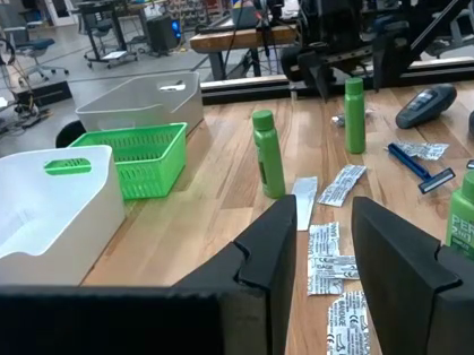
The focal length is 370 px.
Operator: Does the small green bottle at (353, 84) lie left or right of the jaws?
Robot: right
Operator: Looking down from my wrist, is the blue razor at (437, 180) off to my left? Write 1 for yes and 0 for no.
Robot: 0
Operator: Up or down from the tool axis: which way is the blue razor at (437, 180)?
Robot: down
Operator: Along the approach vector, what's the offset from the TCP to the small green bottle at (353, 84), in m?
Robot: 0.360 meters
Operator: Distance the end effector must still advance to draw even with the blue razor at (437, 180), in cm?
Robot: 26.3 centimeters
